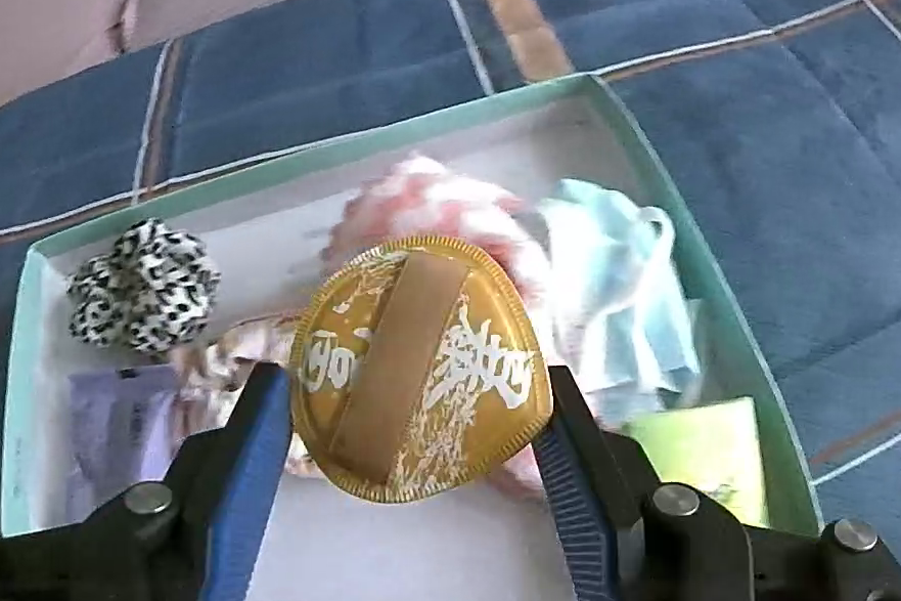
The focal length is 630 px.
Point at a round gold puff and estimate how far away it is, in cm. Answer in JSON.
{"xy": [419, 382], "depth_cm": 10.8}
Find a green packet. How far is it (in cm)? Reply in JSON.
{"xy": [701, 444], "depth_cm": 16.7}
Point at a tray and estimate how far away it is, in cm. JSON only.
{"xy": [25, 311], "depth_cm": 26.1}
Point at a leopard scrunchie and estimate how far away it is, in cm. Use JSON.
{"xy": [143, 285], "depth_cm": 24.2}
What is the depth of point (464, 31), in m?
0.351
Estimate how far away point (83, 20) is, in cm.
53.0
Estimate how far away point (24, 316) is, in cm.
26.0
